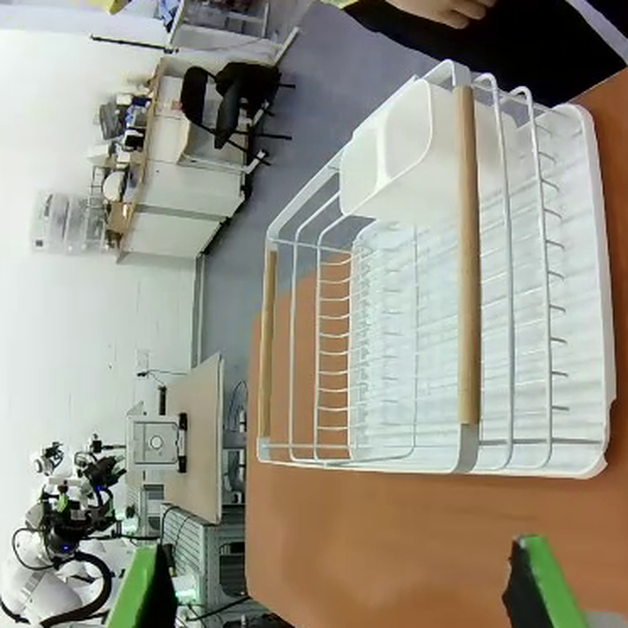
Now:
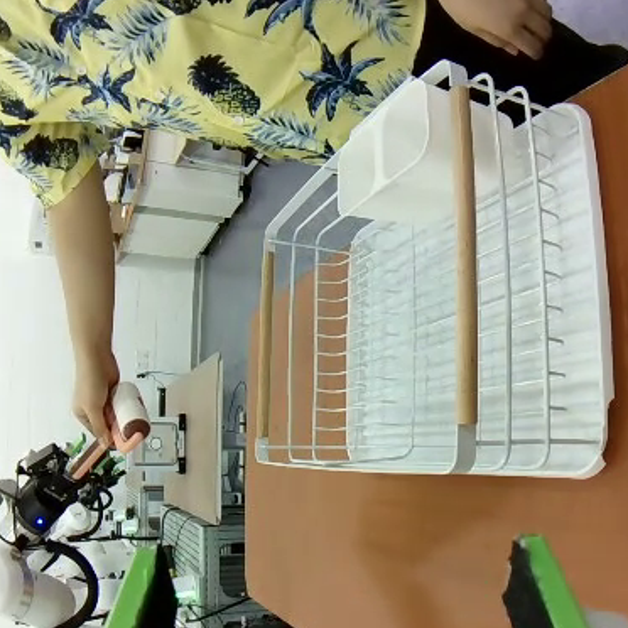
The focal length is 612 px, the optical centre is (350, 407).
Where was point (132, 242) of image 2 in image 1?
[133, 241]
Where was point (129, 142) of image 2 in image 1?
[130, 141]
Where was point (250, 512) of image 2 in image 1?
[251, 511]
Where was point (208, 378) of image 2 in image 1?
[209, 378]
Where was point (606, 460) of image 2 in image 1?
[608, 459]
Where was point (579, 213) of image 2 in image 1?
[582, 213]
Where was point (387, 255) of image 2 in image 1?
[389, 255]
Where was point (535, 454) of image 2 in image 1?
[538, 454]
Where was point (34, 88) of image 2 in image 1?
moved
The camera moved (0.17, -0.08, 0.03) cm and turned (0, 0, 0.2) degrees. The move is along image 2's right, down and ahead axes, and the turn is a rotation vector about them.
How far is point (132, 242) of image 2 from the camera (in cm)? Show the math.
Same point in image 1: (133, 241)
Lens distortion: too large to triangulate
Depth: about 349.9 cm
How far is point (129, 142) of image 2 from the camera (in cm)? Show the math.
Same point in image 1: (130, 141)
Lens distortion: too large to triangulate
Depth: about 296.2 cm
